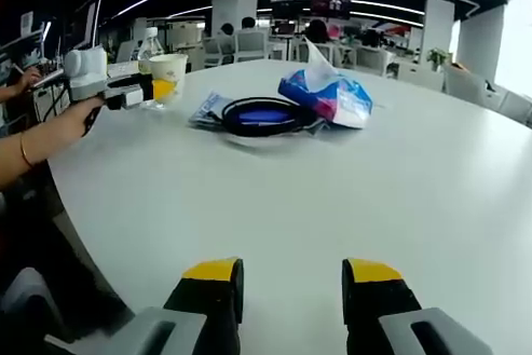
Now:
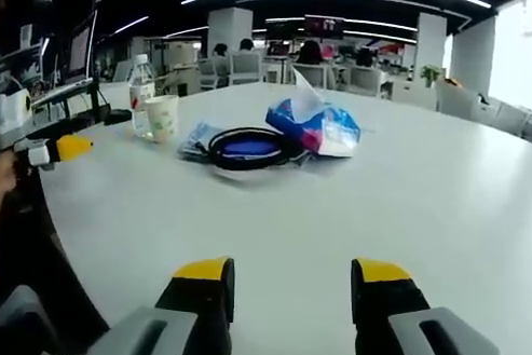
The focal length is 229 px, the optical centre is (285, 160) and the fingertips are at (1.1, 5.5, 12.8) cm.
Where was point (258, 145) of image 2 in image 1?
[271, 113]
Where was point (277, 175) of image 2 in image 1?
[291, 142]
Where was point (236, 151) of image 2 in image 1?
[250, 119]
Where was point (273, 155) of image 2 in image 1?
[287, 123]
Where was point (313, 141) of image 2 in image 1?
[327, 110]
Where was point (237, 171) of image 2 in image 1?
[251, 137]
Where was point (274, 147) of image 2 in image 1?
[288, 115]
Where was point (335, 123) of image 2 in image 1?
[348, 93]
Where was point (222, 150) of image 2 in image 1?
[236, 118]
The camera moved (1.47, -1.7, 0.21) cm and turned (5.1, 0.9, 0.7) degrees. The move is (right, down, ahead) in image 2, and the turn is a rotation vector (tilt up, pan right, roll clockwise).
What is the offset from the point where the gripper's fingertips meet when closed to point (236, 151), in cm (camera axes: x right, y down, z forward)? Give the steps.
Match in image 1: (250, 119)
Lens distortion: small
Corrected for the turn = (250, 119) rotated by (-5.1, -0.9, -0.7) degrees = (246, 140)
Parallax in y = 140 − 151 = -11 px
Pixels from centre = 140 − 160 = -20 px
Depth = (focal length × move down − pixels from centre × move ahead) / parallax = (229 × (-1.7) − (-20) × 0.21) / (-11) = (-389.3 − (-4.2)) / (-11) = -385.1 / (-11) = 35.0 cm
Right of the camera = (x − centre x) × depth / focal length = (236 − 285) × 35.0 / 229 = -7.5 cm
Down from the camera = (y − centre y) × depth / focal length = (151 − 160) × 35.0 / 229 = -1.4 cm
From the fingertips = (right, down, depth) − fingertips = (-7.5, -1.4, 35.0) − (1.1, 5.5, 12.8) = (-8.6, -6.9, 22.2) cm
If I closed now, would that point be between the fingertips? no
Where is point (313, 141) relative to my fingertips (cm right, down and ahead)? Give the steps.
Match in image 1: (327, 110)
Lens distortion: too large to triangulate
Depth ≈ 31.9 cm
Right of the camera = (x − centre x) × depth / focal length = (313 − 285) × 31.9 / 229 = 3.9 cm
Down from the camera = (y − centre y) × depth / focal length = (141 − 160) × 31.9 / 229 = -2.6 cm
From the fingertips = (right, down, depth) − fingertips = (3.9, -2.6, 31.9) − (1.1, 5.5, 12.8) = (2.8, -8.1, 19.1) cm
If I closed now, would that point be between the fingertips? no
